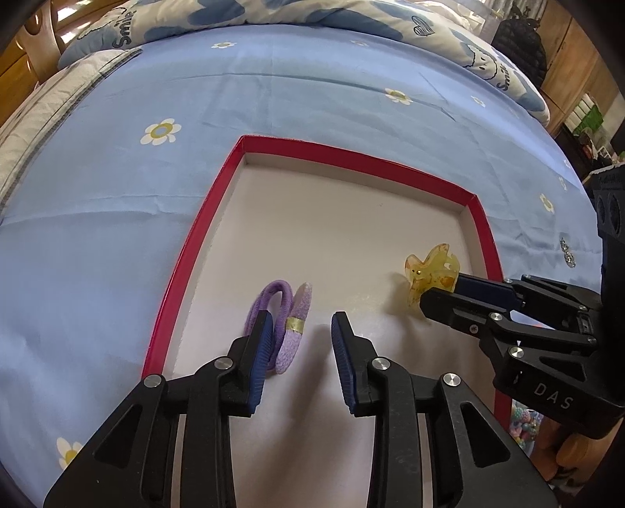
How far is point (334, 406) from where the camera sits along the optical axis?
0.371ft

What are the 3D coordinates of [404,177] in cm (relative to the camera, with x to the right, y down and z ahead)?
(8.5, -6.6, 17.9)

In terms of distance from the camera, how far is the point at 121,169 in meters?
0.169

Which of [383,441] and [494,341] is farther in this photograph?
[494,341]

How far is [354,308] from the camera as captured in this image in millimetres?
141

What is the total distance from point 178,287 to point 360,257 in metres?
0.114

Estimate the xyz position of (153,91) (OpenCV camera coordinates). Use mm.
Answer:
(-210, -235, 232)

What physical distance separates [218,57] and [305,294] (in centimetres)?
41.8

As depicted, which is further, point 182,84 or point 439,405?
point 182,84

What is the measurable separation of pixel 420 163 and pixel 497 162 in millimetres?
187

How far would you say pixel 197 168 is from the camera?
17.6 centimetres

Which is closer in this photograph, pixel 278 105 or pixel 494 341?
pixel 494 341

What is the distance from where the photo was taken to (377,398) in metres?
0.065

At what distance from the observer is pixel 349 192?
182mm

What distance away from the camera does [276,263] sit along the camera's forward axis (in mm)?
149

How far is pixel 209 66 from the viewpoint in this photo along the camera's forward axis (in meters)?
0.267

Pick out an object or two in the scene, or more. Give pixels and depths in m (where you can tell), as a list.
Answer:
- purple hair tie [279, 322]
- red-rimmed box [184, 270]: 0.119 m

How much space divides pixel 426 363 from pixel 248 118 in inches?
10.26
